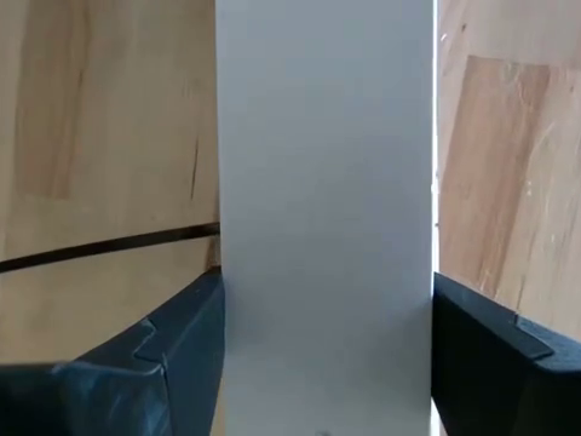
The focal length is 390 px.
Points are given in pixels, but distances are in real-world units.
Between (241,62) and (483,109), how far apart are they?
0.333 feet

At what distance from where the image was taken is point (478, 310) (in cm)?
7.8

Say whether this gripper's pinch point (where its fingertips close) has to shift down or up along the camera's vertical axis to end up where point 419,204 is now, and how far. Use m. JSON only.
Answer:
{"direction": "up", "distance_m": 0.022}

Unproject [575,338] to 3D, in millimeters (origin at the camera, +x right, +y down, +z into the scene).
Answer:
(111, 47, 152)

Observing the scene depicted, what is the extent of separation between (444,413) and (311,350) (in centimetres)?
3.2

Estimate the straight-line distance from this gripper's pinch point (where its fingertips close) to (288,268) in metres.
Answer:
0.03

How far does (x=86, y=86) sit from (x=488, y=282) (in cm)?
17.8

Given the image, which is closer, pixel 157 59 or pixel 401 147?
pixel 401 147

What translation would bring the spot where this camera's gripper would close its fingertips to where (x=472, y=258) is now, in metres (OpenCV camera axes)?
(0.061, -0.003, 0.043)

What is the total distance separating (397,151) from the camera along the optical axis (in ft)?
0.28

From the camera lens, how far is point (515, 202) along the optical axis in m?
0.15

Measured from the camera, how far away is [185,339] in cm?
6.6

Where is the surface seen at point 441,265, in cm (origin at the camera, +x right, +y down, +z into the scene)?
(5.9, 1.9, 15.3)

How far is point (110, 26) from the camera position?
6.07 inches

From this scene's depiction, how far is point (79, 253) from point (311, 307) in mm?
123

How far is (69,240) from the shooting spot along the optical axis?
16.5 cm

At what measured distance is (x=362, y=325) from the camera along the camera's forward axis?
0.280 feet

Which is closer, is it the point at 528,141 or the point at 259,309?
the point at 259,309

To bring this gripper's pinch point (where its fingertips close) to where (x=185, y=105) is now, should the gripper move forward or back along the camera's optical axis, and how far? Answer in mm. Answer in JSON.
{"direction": "forward", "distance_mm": 46}

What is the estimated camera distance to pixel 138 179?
0.523 ft

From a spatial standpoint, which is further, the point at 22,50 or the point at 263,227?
the point at 22,50

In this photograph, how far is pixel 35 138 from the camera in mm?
161

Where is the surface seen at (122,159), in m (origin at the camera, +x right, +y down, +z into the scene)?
(-0.069, -0.024, 0.159)

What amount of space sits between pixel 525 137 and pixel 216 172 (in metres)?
0.12

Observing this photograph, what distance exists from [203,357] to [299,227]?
0.03 metres
